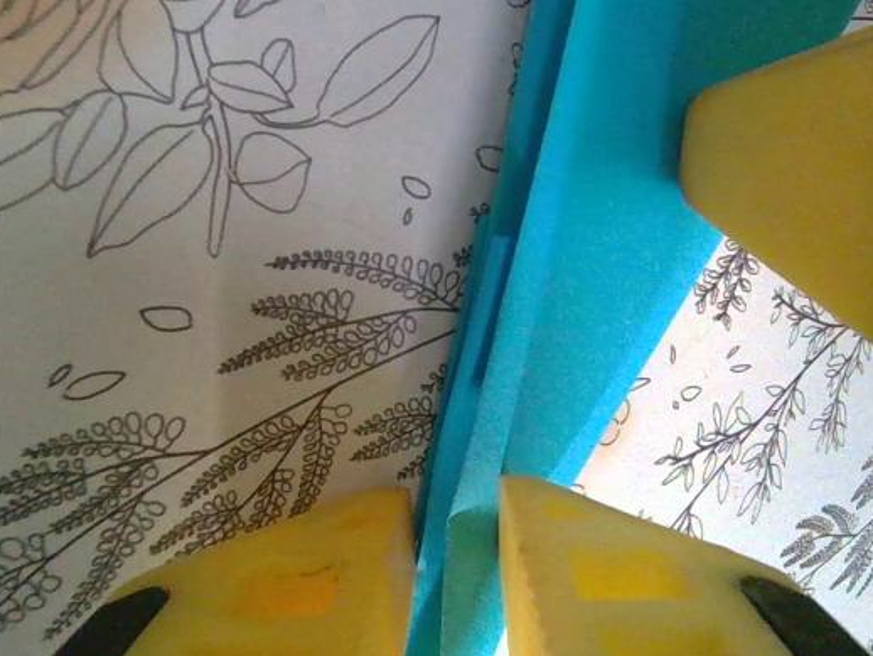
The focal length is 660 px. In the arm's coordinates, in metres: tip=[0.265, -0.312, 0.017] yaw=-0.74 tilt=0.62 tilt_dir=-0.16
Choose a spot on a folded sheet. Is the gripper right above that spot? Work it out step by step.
Folded sheet: at (653, 169)
Spot straight below the gripper: (451, 511)
Error right in the picture: about 0.028 m
Error up in the picture: about 0.048 m
Picture right, in the arm's axes = (cos(yaw), sin(yaw)) = (cos(-0.74), sin(-0.74)) = (0.738, -0.674)
Picture up, in the arm's axes = (-sin(yaw), cos(yaw)) = (0.674, 0.738)
Move = error right * picture right + error up * picture up = 0.028 * (0.738, -0.674) + 0.048 * (0.674, 0.738) = (0.053, 0.017) m
Target = tip + move = (0.265, -0.312) + (0.053, 0.017) = (0.318, -0.295) m
Distance to move = sqrt(0.053^2 + 0.017^2) = 0.056 m
Lined up (within 0.02 m)? 0.056 >= 0.02, so no
